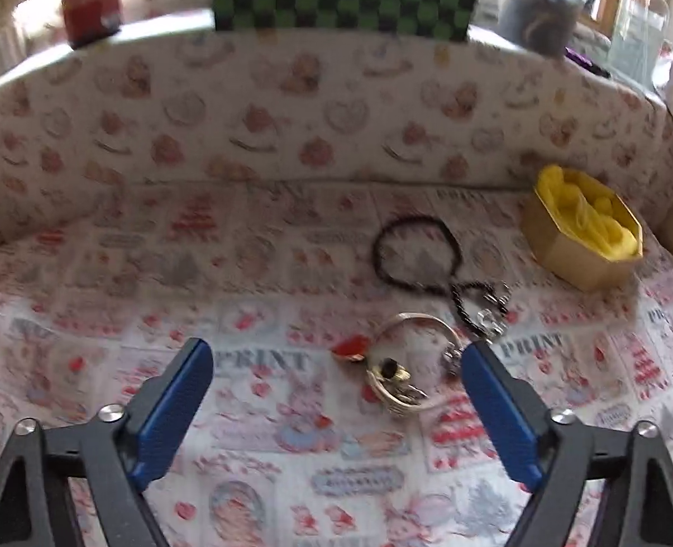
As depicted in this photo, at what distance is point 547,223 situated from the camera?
0.237 metres

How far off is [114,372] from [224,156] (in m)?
0.195

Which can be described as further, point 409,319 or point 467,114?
point 467,114

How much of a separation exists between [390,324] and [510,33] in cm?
28.5

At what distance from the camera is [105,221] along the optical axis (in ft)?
0.816

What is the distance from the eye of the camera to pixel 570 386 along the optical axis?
0.178m

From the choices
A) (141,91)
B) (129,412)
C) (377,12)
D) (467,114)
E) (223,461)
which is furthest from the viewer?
(467,114)

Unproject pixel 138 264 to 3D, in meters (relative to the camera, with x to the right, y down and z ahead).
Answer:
(-0.147, -0.005, 0.225)

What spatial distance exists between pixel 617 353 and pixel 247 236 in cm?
30.2

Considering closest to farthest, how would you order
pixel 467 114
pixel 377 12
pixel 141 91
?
pixel 377 12
pixel 141 91
pixel 467 114

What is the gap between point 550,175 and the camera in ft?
0.807

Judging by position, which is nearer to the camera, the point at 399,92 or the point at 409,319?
the point at 409,319

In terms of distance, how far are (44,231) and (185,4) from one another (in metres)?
0.270

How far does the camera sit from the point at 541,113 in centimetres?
25.5

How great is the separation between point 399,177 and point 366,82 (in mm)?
101

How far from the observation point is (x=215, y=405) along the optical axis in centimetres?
16.1

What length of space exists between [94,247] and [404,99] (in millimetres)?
281

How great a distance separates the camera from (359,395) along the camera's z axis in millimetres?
176

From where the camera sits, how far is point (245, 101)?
0.765 ft

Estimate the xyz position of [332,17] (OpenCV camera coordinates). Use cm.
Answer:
(-0.2, -15.9, 17.0)

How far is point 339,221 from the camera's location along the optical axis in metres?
0.265

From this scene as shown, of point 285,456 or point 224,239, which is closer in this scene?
point 285,456

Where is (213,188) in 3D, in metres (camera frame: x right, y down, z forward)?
(-0.110, -0.075, 0.285)
